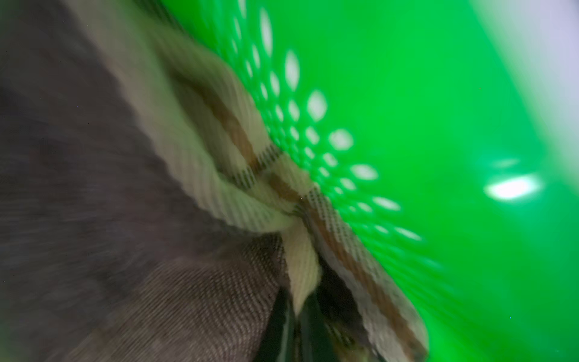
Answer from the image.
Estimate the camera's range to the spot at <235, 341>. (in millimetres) roughly 93mm
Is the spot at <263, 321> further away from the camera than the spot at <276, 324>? yep
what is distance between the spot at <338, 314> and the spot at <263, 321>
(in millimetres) roughly 34mm
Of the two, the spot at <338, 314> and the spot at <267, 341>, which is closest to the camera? the spot at <267, 341>
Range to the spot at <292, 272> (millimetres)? roughly 88mm
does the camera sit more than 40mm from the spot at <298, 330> yep
